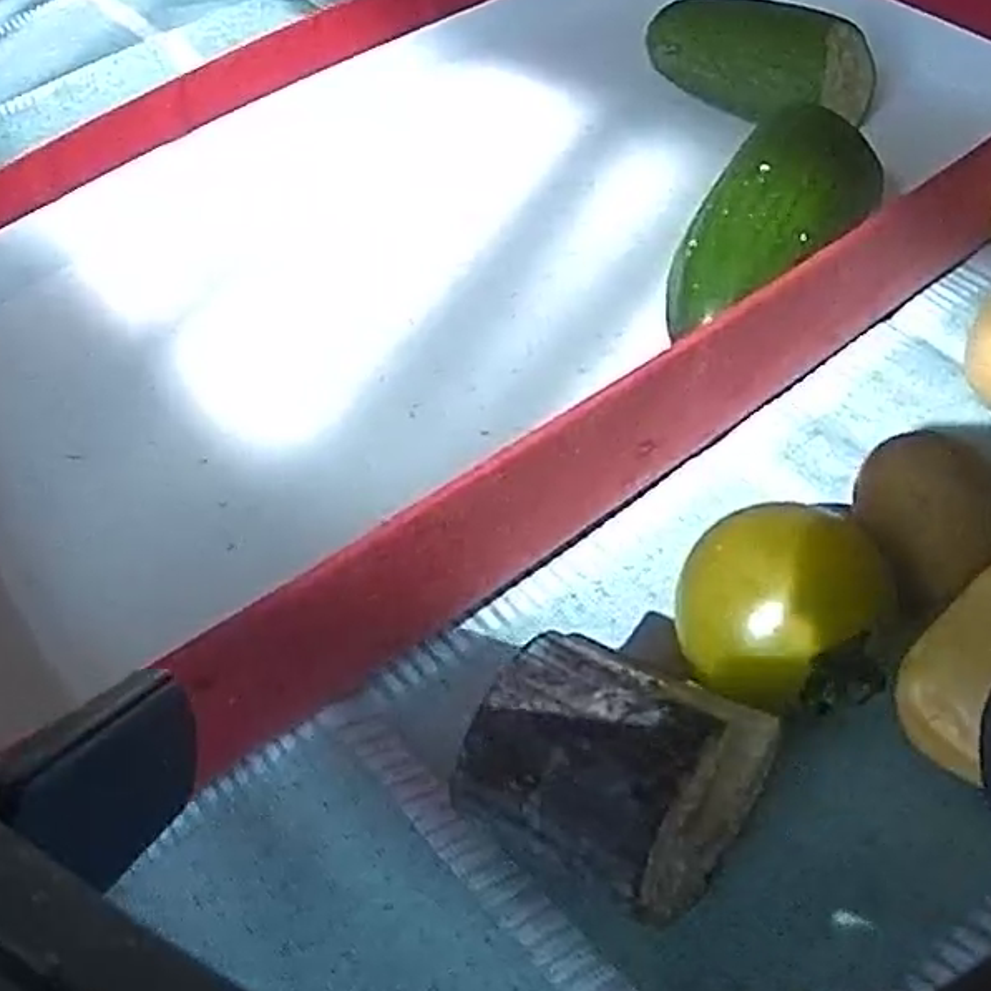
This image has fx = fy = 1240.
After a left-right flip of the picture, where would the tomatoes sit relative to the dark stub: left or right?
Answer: left
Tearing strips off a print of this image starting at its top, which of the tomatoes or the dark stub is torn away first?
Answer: the tomatoes
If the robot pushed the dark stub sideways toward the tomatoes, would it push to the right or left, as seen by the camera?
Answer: right
